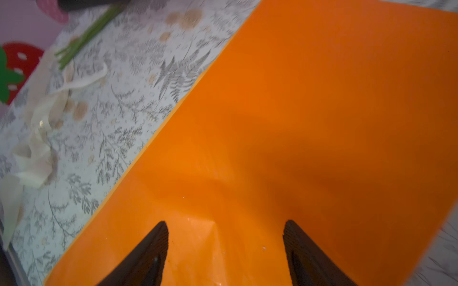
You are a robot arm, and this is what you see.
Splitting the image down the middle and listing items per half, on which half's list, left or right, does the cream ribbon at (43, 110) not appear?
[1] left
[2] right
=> [2]
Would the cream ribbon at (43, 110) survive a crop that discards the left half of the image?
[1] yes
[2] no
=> [2]
